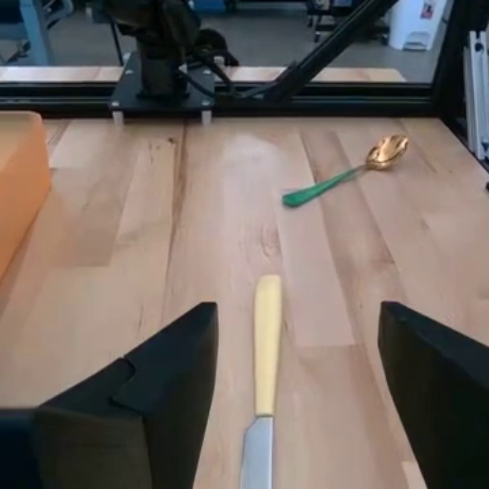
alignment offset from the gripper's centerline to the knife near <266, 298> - left by 0.6 cm; down by 8.6 cm
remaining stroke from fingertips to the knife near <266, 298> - 19.0 cm
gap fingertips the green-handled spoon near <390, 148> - 41.1 cm
